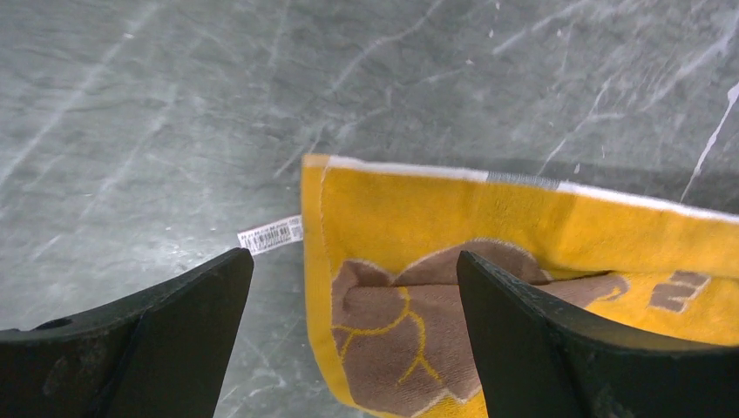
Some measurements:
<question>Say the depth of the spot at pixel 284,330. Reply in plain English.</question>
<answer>In camera coordinates, the spot at pixel 284,330 has a depth of 24 centimeters.</answer>
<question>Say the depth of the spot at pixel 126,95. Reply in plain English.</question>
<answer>In camera coordinates, the spot at pixel 126,95 has a depth of 19 centimeters.</answer>
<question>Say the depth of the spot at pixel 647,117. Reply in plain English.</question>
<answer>In camera coordinates, the spot at pixel 647,117 has a depth of 26 centimeters.</answer>
